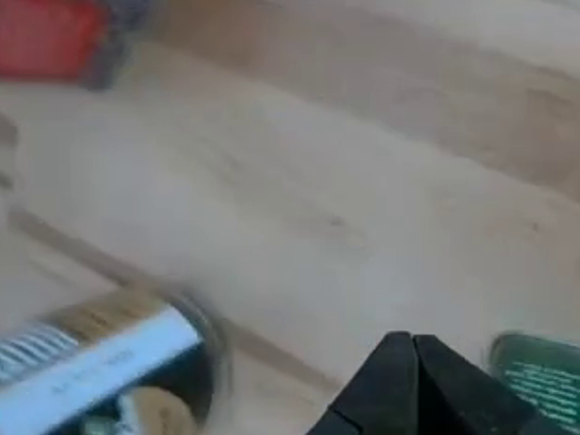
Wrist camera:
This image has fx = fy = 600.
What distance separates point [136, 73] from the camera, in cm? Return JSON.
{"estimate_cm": 20.9}
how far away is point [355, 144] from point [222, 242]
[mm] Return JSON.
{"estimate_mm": 58}
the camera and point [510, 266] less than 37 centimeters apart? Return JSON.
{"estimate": true}
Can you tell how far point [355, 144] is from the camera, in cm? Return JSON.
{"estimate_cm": 17.7}
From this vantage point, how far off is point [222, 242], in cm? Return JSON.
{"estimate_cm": 20.4}
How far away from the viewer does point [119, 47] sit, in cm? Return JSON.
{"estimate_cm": 20.6}
